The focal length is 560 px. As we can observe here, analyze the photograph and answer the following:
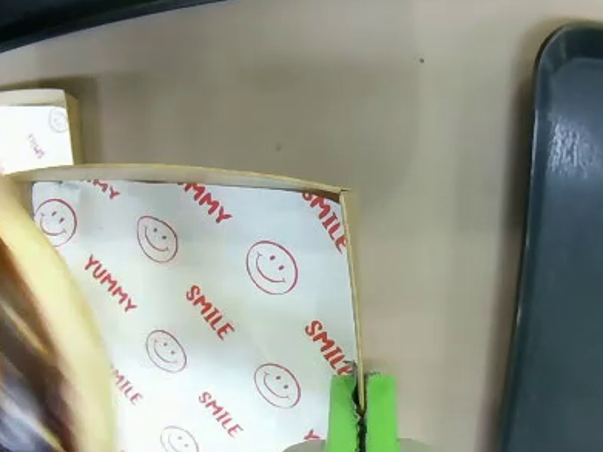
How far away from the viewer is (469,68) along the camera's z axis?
31.3 cm

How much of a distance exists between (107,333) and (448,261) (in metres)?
0.228

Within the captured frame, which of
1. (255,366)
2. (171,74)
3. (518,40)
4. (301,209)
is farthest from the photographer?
(171,74)

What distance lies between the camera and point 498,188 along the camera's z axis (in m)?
0.330

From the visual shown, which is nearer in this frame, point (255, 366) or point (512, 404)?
point (255, 366)

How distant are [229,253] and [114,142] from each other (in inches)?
8.68

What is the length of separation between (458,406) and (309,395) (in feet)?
0.802

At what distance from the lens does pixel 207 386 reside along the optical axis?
185 millimetres

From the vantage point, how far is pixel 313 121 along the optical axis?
1.093 ft

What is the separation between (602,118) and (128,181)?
278mm

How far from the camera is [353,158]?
1.105ft

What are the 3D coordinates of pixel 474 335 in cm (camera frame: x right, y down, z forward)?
(11.6, 7.3, 35.9)

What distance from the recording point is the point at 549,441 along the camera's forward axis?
0.371 metres

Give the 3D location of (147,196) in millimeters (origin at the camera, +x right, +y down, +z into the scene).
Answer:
(-48, -9, 172)

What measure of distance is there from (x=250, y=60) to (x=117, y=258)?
187mm

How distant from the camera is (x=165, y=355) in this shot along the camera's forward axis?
0.611 ft

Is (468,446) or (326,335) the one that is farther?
(468,446)

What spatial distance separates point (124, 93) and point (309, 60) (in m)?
0.120

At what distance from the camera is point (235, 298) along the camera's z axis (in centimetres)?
17.0

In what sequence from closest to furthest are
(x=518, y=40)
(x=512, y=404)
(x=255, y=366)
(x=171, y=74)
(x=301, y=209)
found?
(x=301, y=209), (x=255, y=366), (x=518, y=40), (x=171, y=74), (x=512, y=404)

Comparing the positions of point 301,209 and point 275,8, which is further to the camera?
point 275,8

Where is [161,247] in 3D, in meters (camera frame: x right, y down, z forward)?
(-0.045, 0.007, 0.174)

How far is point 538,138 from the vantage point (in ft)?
1.010
